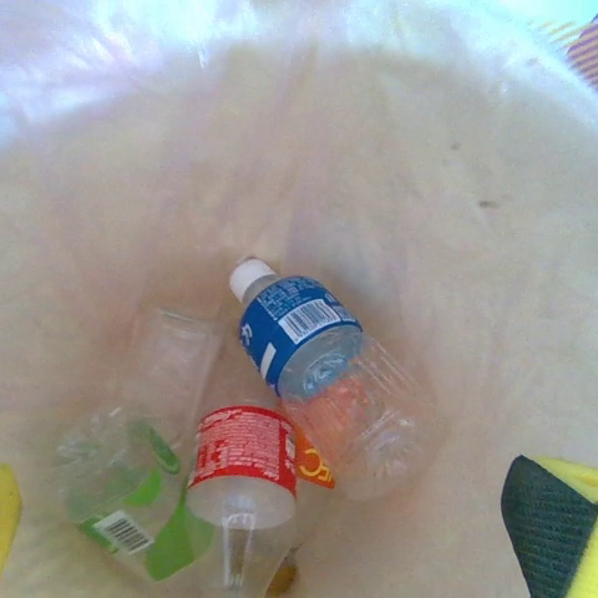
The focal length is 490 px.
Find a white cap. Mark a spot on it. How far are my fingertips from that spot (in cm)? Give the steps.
Where the fingertips would meet: at (261, 485), depth ~ 9.3 cm
White cap: at (252, 268), depth ~ 31.7 cm
Ahead = object depth - fingertip depth = 31.7 - 9.3 = 22.4 cm
Right of the fingertips ~ -0.2 cm
Down from the fingertips ~ -5.6 cm
Distance = sqrt(ahead**2 + right**2 + down**2) = sqrt(22.4**2 + (-0.2)**2 + (-5.6)**2) = 23.1 cm
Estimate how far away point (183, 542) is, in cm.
28.0
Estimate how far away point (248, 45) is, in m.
0.16
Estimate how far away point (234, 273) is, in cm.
32.5
